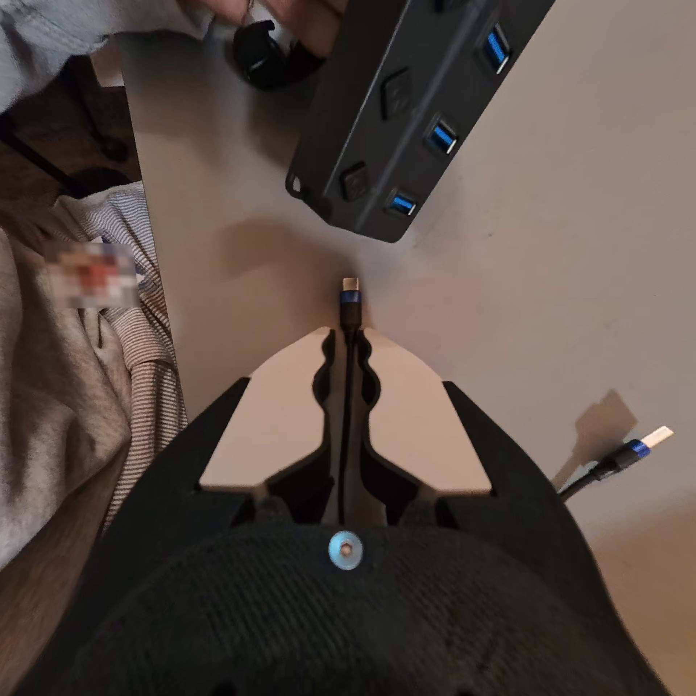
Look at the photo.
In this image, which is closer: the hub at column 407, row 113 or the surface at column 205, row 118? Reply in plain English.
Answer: It looks like the hub at column 407, row 113 is nearer.
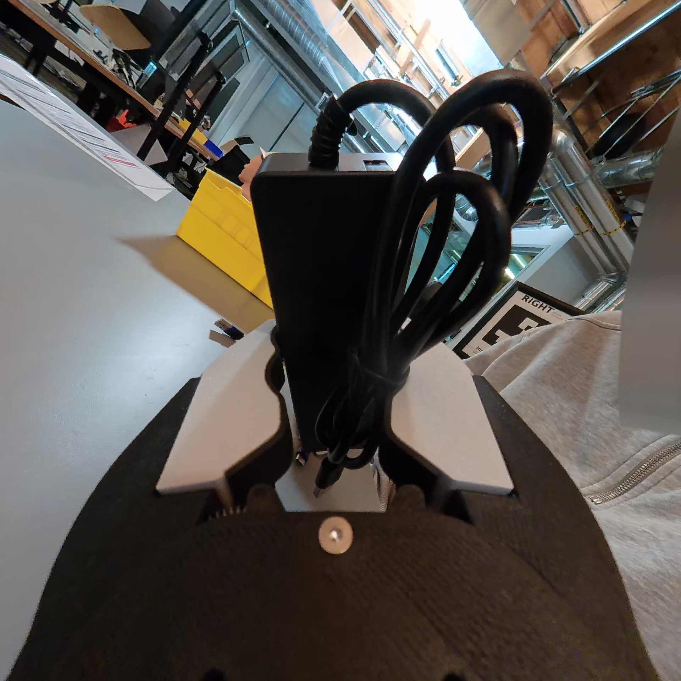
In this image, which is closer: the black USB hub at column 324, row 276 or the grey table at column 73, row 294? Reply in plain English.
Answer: It looks like the black USB hub is nearer.
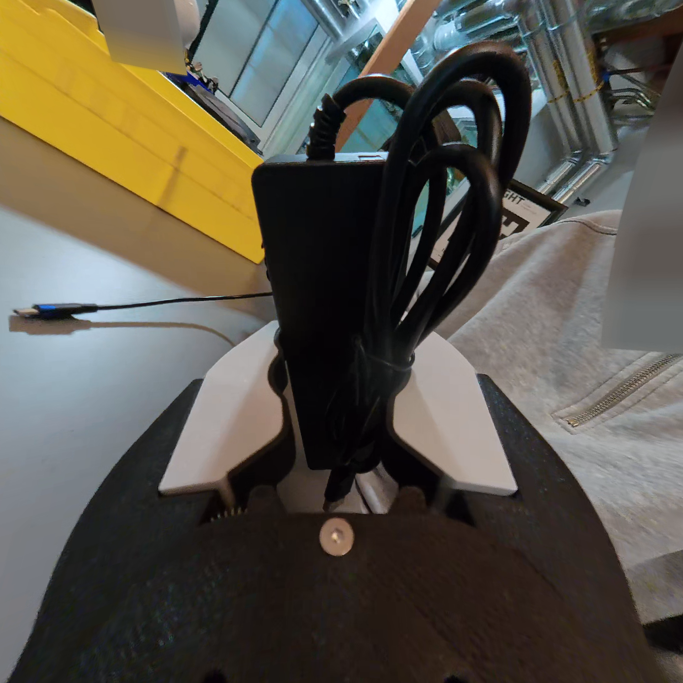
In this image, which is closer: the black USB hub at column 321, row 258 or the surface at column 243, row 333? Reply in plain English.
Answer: It looks like the black USB hub at column 321, row 258 is nearer.
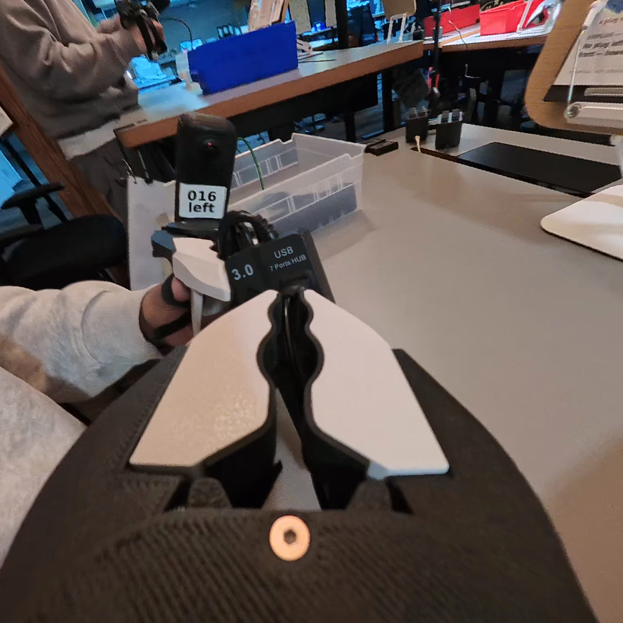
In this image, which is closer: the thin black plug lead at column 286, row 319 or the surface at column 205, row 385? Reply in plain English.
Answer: It looks like the surface at column 205, row 385 is nearer.
